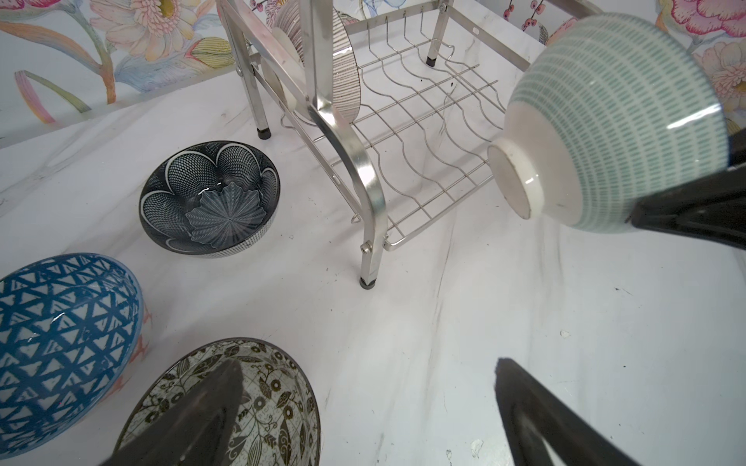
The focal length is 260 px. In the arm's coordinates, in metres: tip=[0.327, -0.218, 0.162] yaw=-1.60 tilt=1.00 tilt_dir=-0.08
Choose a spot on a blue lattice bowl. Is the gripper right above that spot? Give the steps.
Blue lattice bowl: pixel (71, 299)
Going straight down, the gripper lands at: (352, 385)
Gap right in the image ≈ -0.234 m
Gap up in the image ≈ 0.057 m
Image right, in the arm's axes = (cos(yaw), sin(yaw)) = (cos(-1.60), sin(-1.60)) = (-0.029, -1.000)
Image up, in the arm's axes = (-sin(yaw), cos(yaw)) = (1.000, -0.029)
Move = gap right × image right + gap up × image up = -0.234 × (-0.029, -1.000) + 0.057 × (1.000, -0.029) = (0.064, 0.232) m
Target = tip + move = (0.327, -0.218) + (0.064, 0.232) = (0.391, 0.014) m
Distance to move = √(0.064² + 0.232²) = 0.241 m
Lined up (within 0.02 m)? 0.241 ≥ 0.02, so no
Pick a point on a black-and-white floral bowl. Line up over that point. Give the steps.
Black-and-white floral bowl: pixel (211, 193)
Going straight down, the gripper lands at: (352, 385)
Gap right in the image ≈ -0.154 m
Gap up in the image ≈ 0.165 m
Image right, in the arm's axes = (cos(yaw), sin(yaw)) = (cos(-1.60), sin(-1.60)) = (-0.029, -1.000)
Image up, in the arm's axes = (-sin(yaw), cos(yaw)) = (1.000, -0.029)
Move = gap right × image right + gap up × image up = -0.154 × (-0.029, -1.000) + 0.165 × (1.000, -0.029) = (0.169, 0.149) m
Target = tip + move = (0.327, -0.218) + (0.169, 0.149) = (0.496, -0.069) m
Distance to move = √(0.169² + 0.149²) = 0.225 m
Lined up before the move (within 0.02 m)? 0.225 ≥ 0.02, so no
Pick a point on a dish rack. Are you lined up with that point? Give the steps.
Dish rack: pixel (410, 151)
Going straight down, the gripper lands at: (352, 385)
Gap right in the image ≈ 0.071 m
Gap up in the image ≈ 0.260 m
Image right, in the arm's axes = (cos(yaw), sin(yaw)) = (cos(-1.60), sin(-1.60)) = (-0.029, -1.000)
Image up, in the arm's axes = (-sin(yaw), cos(yaw)) = (1.000, -0.029)
Move = gap right × image right + gap up × image up = 0.071 × (-0.029, -1.000) + 0.260 × (1.000, -0.029) = (0.258, -0.079) m
Target = tip + move = (0.327, -0.218) + (0.258, -0.079) = (0.585, -0.297) m
Distance to move = √(0.258² + (-0.079)²) = 0.270 m
Lined up (within 0.02 m)? 0.270 ≥ 0.02, so no
